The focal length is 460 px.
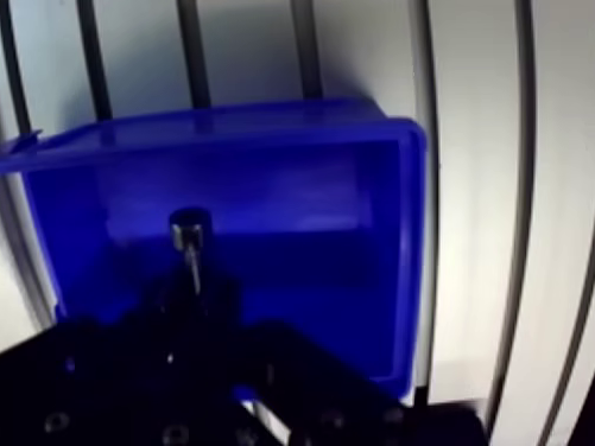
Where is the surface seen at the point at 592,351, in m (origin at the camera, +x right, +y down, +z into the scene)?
(0.190, 0.081, 0.238)

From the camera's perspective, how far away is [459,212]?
20.9cm

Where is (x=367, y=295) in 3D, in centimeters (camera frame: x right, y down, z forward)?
(3.2, 3.4, 20.7)

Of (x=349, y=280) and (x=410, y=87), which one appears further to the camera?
(x=349, y=280)

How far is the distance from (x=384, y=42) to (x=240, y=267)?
125 millimetres

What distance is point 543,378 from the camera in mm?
247

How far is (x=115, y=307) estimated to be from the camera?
0.221 metres

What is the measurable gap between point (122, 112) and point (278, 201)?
0.280 ft

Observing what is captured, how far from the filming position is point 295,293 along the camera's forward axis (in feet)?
0.713

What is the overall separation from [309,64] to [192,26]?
56 millimetres

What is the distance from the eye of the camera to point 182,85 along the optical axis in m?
0.194

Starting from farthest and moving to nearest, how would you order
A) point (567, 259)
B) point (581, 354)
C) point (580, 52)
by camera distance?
point (581, 354), point (567, 259), point (580, 52)

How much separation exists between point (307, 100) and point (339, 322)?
9.7 cm

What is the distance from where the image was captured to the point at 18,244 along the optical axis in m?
0.229

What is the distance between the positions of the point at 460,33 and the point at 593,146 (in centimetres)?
8.9

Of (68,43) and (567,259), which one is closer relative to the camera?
(68,43)

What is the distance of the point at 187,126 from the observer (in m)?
0.154

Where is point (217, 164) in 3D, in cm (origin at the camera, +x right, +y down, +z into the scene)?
(-3.6, -2.7, 20.3)

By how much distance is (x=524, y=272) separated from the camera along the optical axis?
8.67 inches

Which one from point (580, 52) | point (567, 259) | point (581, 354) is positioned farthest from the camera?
point (581, 354)

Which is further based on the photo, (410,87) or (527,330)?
(527,330)

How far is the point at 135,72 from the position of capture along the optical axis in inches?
7.57

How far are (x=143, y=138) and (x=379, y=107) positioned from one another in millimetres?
103
